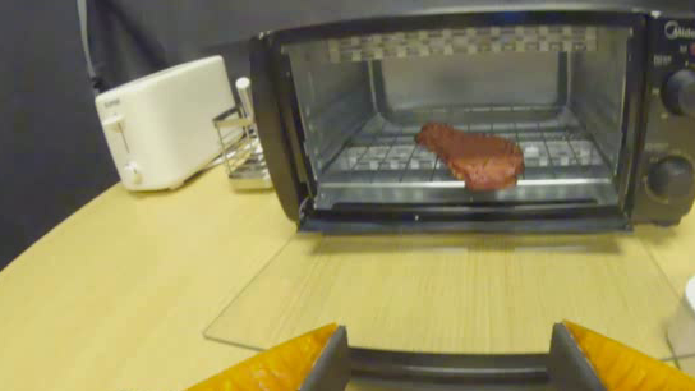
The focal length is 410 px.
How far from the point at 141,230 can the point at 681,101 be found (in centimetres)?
54.8

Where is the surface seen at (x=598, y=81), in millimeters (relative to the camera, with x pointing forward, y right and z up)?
(291, 210, 113)

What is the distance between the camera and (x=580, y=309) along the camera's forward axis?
222 mm

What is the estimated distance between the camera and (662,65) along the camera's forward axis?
0.649 feet

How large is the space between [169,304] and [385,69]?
378 millimetres

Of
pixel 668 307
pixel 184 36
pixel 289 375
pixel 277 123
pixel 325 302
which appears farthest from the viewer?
pixel 184 36

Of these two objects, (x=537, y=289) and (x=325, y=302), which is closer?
(x=537, y=289)

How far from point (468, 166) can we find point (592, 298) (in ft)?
0.47

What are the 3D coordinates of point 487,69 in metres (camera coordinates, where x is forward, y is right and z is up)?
(0.438, 0.158, 0.169)

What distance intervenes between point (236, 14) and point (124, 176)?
0.39 meters

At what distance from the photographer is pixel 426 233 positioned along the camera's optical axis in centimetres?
33.8

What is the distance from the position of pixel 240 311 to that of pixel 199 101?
412 mm

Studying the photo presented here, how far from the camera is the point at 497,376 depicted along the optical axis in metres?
0.15

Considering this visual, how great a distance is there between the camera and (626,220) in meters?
0.26

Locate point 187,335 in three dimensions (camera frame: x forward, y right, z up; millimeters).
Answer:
(275, -127, -118)

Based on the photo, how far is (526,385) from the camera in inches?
5.62

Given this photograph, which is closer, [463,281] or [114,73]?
[463,281]

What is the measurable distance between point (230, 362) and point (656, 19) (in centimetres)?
38.1

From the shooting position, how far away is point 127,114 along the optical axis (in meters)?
0.50

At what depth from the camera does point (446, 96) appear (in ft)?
1.56

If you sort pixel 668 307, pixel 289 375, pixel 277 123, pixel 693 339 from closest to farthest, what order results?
pixel 289 375 → pixel 693 339 → pixel 668 307 → pixel 277 123

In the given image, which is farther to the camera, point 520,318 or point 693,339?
point 520,318

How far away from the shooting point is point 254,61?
29.8cm
